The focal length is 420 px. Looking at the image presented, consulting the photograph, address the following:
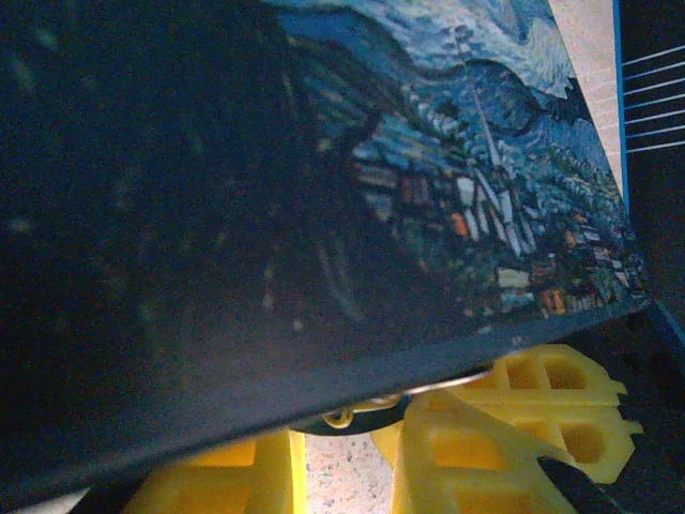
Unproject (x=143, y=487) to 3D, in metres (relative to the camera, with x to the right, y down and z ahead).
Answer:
(-0.026, 0.030, 0.054)

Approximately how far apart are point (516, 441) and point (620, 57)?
634 mm

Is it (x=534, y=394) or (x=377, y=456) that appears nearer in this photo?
(x=534, y=394)

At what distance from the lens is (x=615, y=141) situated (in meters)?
0.48

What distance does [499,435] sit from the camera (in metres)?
0.07

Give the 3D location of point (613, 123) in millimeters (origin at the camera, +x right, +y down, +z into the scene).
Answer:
(312, -152, 473)

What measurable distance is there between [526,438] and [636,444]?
0.06 metres

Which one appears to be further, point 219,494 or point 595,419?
point 595,419

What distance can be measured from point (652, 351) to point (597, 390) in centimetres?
2.9

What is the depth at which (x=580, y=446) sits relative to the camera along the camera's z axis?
4.23 inches

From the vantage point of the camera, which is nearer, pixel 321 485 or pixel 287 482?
pixel 287 482

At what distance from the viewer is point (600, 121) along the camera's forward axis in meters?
0.44

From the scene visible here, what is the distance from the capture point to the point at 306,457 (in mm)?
162

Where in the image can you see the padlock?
(359, 421)

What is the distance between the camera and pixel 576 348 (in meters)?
0.12

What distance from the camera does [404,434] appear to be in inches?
2.70

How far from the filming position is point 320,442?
0.17 m

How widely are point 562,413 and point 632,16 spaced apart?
621 millimetres
